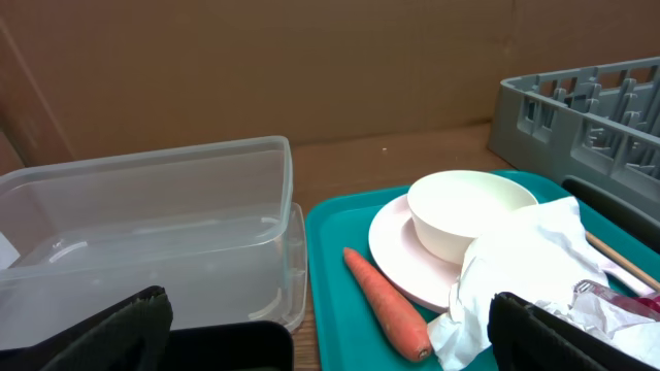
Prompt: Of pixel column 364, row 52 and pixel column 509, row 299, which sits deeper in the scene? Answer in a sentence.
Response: Ranking pixel column 364, row 52 and pixel column 509, row 299 by depth, the farther comes out as pixel column 364, row 52.

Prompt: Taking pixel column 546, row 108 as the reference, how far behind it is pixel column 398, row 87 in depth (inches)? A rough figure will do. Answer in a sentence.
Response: Pixel column 398, row 87 is more remote from the camera than pixel column 546, row 108 by 6 inches.

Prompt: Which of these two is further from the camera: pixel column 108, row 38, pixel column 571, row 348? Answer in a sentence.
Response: Given pixel column 108, row 38 and pixel column 571, row 348, the farther one from the lens is pixel column 108, row 38.

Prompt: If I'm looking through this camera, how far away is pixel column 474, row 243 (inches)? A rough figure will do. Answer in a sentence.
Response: The range from the camera to pixel column 474, row 243 is 10 inches.

